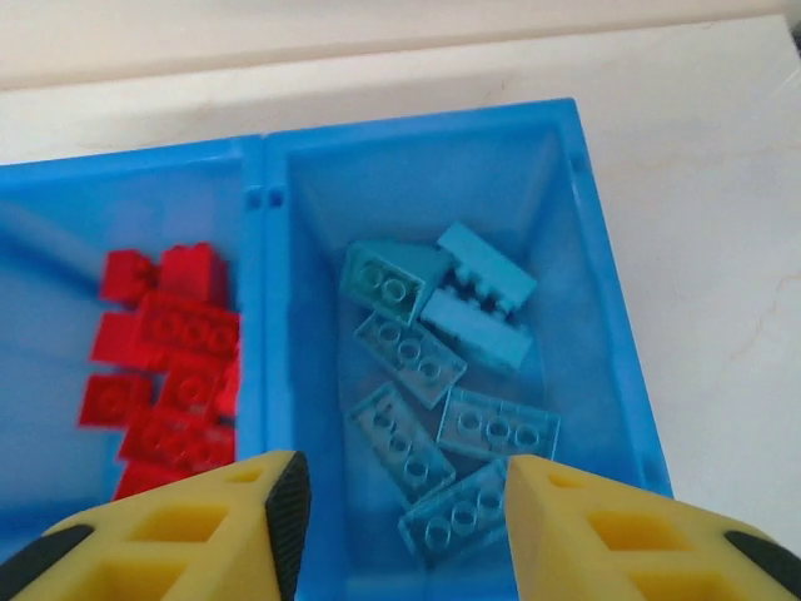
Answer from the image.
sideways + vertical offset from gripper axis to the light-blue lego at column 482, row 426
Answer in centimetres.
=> The in-plane displacement from the gripper axis to the light-blue lego at column 482, row 426 amounts to 4.5 centimetres right and 11.7 centimetres down.
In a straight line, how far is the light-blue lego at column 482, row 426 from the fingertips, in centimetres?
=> Around 19.5 centimetres, I'd say.
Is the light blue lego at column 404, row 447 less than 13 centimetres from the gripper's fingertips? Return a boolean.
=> false
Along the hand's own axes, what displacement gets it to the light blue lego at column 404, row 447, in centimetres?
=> Move the gripper 0.1 centimetres right, 12.9 centimetres down and 14.4 centimetres forward.
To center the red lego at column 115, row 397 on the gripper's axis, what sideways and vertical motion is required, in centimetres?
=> The in-plane displacement from the gripper axis to the red lego at column 115, row 397 amounts to 17.4 centimetres left and 11.3 centimetres down.
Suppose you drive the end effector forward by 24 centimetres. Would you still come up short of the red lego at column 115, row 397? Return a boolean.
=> false
